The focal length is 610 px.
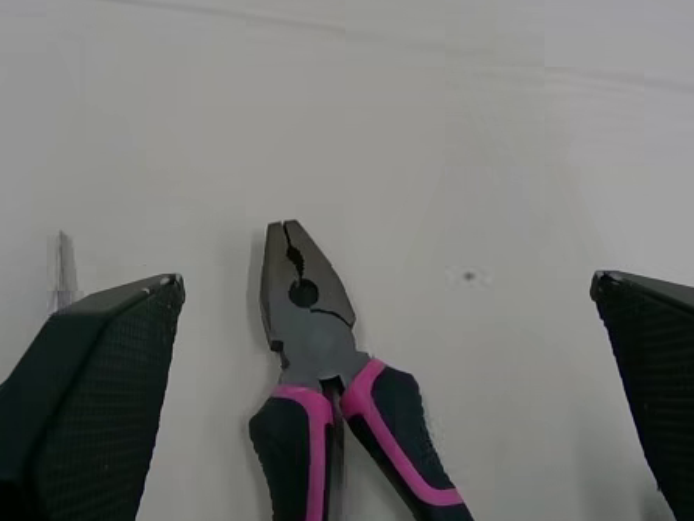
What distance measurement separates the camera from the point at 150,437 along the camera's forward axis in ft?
0.286

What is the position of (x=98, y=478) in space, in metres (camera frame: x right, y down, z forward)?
(-0.028, 0.025, 0.069)

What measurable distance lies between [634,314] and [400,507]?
0.108 meters

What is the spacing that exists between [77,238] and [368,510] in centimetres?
12.8

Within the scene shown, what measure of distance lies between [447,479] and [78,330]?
0.401 feet

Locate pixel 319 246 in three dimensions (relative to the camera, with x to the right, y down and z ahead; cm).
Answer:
(-1.0, -0.5, 21.8)

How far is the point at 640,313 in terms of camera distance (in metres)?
0.088

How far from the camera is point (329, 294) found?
0.193 metres

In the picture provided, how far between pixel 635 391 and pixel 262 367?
0.406 feet

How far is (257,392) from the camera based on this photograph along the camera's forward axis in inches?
7.37

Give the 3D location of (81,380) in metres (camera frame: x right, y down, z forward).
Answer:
(-0.028, 0.013, 0.065)

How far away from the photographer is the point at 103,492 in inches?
2.78

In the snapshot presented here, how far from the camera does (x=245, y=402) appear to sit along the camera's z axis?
185 mm

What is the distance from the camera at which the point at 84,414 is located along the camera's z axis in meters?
0.066

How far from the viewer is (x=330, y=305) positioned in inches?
7.51

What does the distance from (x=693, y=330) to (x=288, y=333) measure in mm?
130

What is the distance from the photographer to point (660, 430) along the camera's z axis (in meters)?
0.083

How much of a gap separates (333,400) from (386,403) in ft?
0.058
